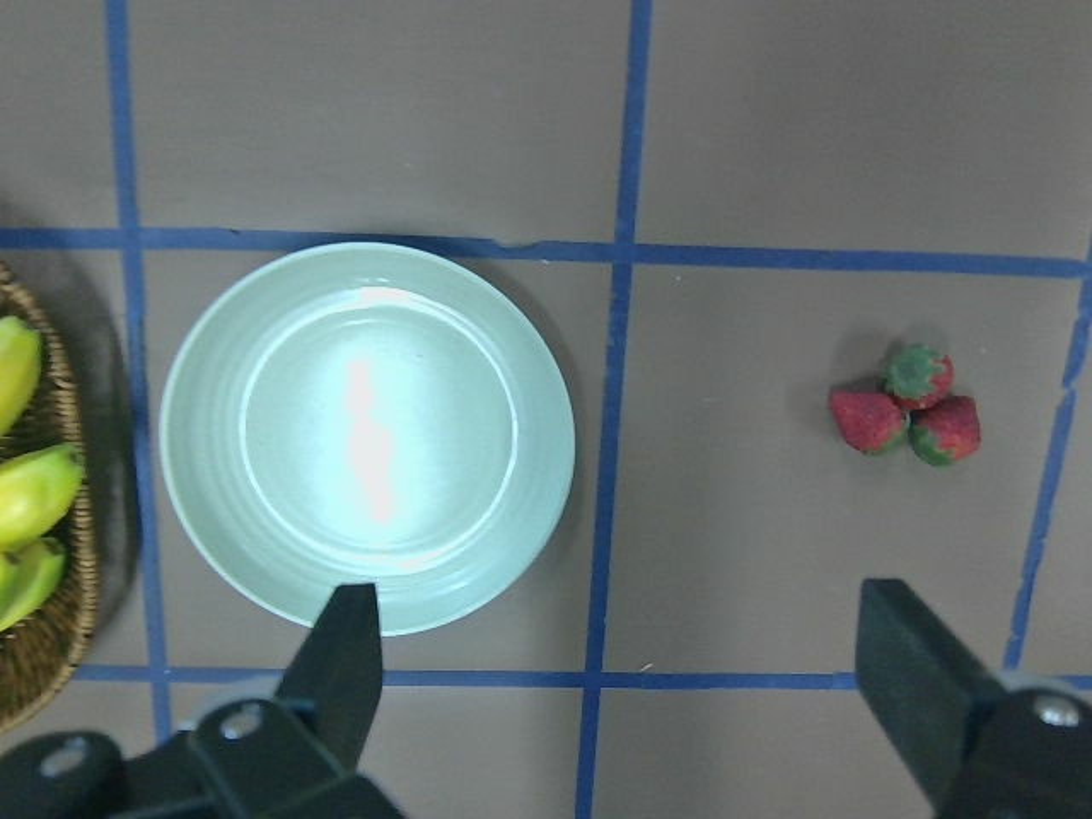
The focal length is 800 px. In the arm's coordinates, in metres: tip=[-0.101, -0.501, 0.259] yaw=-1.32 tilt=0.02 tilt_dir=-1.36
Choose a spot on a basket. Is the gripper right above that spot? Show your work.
Basket: at (43, 647)
Where the gripper would land: (581, 380)
Error right in the picture: about -0.276 m
Error up in the picture: about -0.129 m
Picture right, in the arm's axes = (cos(yaw), sin(yaw)) = (cos(-1.32), sin(-1.32)) = (0.248, -0.969)
Picture up, in the arm's axes = (-sin(yaw), cos(yaw)) = (0.969, 0.248)
Move = error right * picture right + error up * picture up = -0.276 * (0.248, -0.969) + (-0.129) * (0.969, 0.248) = (-0.193, 0.235) m
Target = tip + move = (-0.101, -0.501) + (-0.193, 0.235) = (-0.294, -0.266) m
Distance to move = sqrt((-0.193)^2 + 0.235^2) = 0.304 m
Lined up (within 0.02 m)? 0.304 >= 0.02, so no
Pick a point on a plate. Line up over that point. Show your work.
Plate: at (365, 418)
Where the gripper would land: (581, 380)
Error right in the picture: about -0.109 m
Error up in the picture: about -0.016 m
Picture right, in the arm's axes = (cos(yaw), sin(yaw)) = (cos(-1.32), sin(-1.32)) = (0.248, -0.969)
Picture up, in the arm's axes = (-sin(yaw), cos(yaw)) = (0.969, 0.248)
Move = error right * picture right + error up * picture up = -0.109 * (0.248, -0.969) + (-0.016) * (0.969, 0.248) = (-0.043, 0.102) m
Target = tip + move = (-0.101, -0.501) + (-0.043, 0.102) = (-0.144, -0.399) m
Distance to move = sqrt((-0.043)^2 + 0.102^2) = 0.111 m
Lined up to begin with (within 0.02 m)? 0.111 >= 0.02, so no
